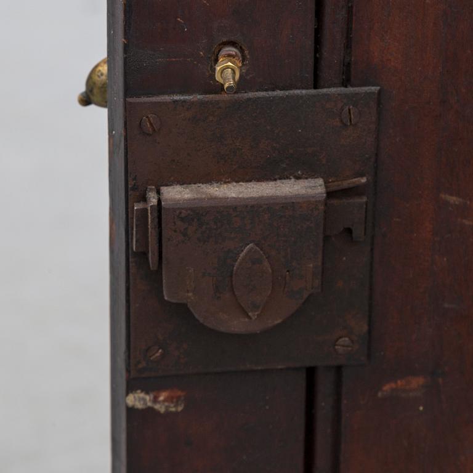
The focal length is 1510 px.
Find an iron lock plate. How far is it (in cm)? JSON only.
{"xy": [262, 161], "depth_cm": 59.5}
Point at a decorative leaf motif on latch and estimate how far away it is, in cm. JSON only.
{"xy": [252, 280], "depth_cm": 59.6}
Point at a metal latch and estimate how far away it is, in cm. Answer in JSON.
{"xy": [244, 245], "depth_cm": 59.3}
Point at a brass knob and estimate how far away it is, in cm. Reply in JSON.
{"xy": [95, 86], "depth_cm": 65.7}
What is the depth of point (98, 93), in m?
0.66
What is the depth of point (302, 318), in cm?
62.2
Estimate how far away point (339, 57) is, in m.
0.60
